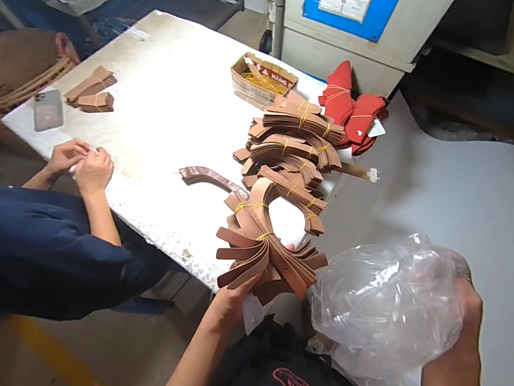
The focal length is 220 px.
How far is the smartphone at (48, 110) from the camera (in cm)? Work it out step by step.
Edges: (48, 90), (48, 129)
Actual size across the view ≈ 13.2 cm
Size in pixels = 129 − 90 = 39 px
Depth = focal length × actual size / size in pixels = 220 × 13.2 / 39 = 74.5 cm
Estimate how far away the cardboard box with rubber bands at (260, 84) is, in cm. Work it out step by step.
Edges: (232, 65), (286, 95)
Actual size across the view ≈ 19.5 cm
Size in pixels = √((286 − 232)² + (95 − 65)²) = 62 px
Depth = focal length × actual size / size in pixels = 220 × 19.5 / 62 = 69.2 cm
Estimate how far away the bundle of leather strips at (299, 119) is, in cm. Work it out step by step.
Edges: (265, 109), (344, 131)
Actual size across the view ≈ 19.5 cm
Size in pixels = √((344 − 265)² + (131 − 109)²) = 82 px
Depth = focal length × actual size / size in pixels = 220 × 19.5 / 82 = 52.3 cm
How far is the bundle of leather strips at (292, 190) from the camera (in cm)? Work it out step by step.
Edges: (258, 171), (324, 210)
Actual size across the view ≈ 19.8 cm
Size in pixels = √((324 − 258)² + (210 − 171)²) = 77 px
Depth = focal length × actual size / size in pixels = 220 × 19.8 / 77 = 56.6 cm
